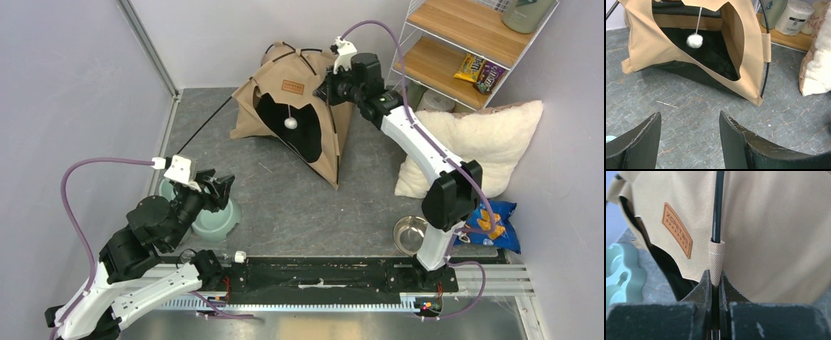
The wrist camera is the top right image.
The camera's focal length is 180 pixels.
Would you say the pet tent at <642, 40> is left or right of the gripper? left
Advance the TCP 10 cm along its approach direction: would it remain short of the pet tent at <642, 40>? Return a boolean. true
